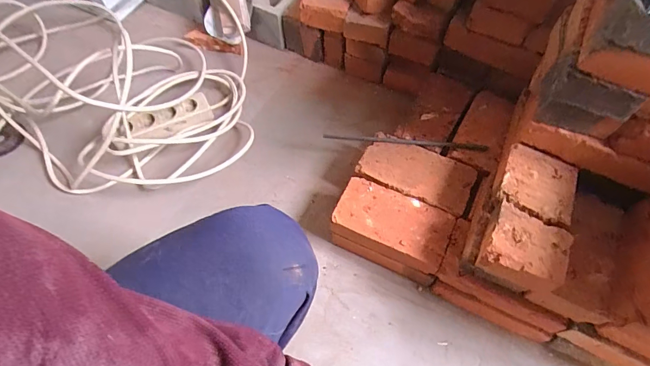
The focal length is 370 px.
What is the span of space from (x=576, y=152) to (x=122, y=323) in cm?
57.5

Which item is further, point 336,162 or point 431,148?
point 336,162

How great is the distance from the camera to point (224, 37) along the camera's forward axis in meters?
0.842

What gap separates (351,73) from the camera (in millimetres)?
916

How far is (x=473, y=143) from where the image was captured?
0.679 metres

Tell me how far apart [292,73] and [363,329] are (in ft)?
1.917

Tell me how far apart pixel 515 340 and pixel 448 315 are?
11.5 centimetres

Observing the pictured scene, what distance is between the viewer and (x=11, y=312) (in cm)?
15.4

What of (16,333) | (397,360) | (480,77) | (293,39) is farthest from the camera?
(293,39)

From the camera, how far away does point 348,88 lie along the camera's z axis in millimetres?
898

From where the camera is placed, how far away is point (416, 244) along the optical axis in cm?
58.7

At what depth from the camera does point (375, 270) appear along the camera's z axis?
656mm

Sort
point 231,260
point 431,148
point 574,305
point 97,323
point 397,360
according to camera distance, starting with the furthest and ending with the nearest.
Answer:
point 431,148 > point 397,360 > point 574,305 > point 231,260 > point 97,323

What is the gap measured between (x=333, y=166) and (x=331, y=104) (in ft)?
0.580

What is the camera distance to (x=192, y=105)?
2.641 feet

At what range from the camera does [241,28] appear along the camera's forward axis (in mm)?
819

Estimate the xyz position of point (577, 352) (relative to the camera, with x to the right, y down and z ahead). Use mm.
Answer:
(393, 262, 553)

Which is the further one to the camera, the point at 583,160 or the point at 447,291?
the point at 447,291

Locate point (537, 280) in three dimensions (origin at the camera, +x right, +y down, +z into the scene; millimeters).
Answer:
(272, 125, 463)

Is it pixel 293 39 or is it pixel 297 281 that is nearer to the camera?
pixel 297 281

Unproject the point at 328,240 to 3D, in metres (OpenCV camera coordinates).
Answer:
(0.008, 0.106, 0.689)

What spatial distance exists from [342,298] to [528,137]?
1.278 feet

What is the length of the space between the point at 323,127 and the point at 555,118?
0.451m
